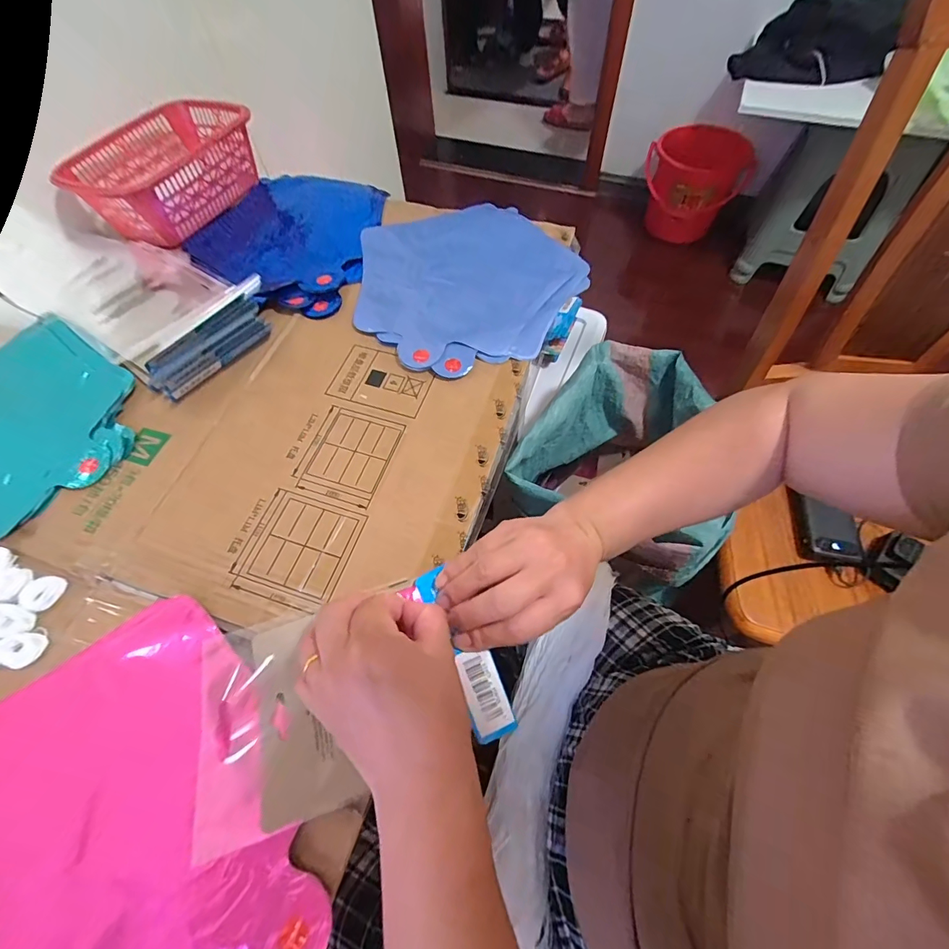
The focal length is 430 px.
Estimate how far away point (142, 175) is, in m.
0.51
